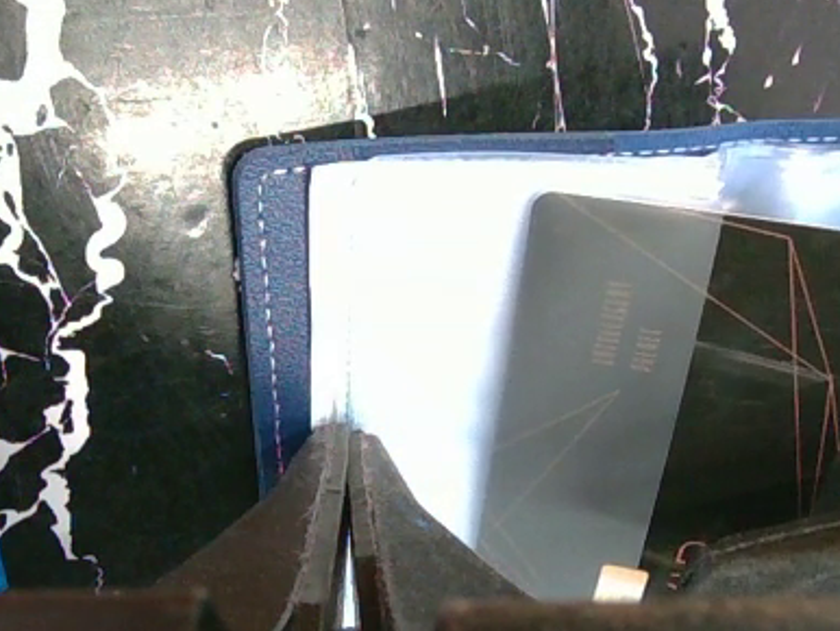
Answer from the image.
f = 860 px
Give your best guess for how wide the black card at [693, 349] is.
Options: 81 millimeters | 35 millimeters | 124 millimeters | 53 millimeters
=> 53 millimeters
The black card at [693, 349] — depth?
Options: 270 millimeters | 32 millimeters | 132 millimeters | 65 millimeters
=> 132 millimeters
